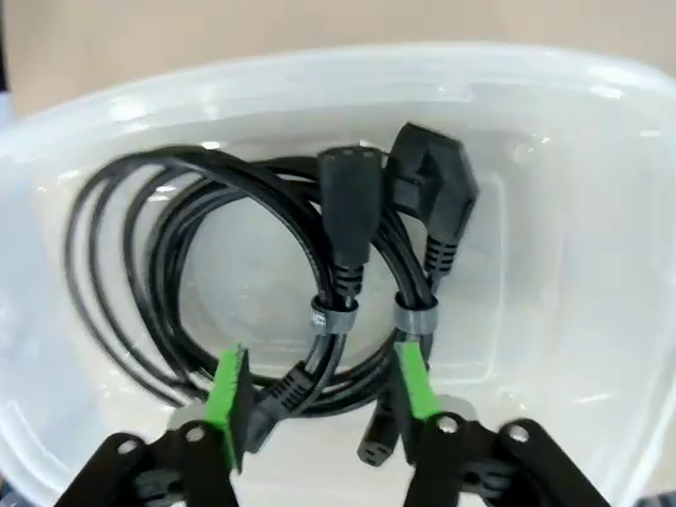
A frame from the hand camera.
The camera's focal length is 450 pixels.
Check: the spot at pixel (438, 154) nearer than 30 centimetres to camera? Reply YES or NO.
YES.
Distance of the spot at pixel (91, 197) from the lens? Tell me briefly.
23 centimetres.
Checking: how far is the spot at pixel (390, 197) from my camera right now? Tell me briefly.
Around 17 centimetres.
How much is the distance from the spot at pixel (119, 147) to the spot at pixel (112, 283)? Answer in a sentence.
The distance is about 8 centimetres.
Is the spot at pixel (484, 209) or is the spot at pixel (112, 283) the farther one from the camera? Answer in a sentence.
The spot at pixel (112, 283) is more distant.
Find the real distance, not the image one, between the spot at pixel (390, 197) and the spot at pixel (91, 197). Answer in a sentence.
It comes to 17 centimetres.
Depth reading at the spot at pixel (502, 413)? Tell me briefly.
25 centimetres.
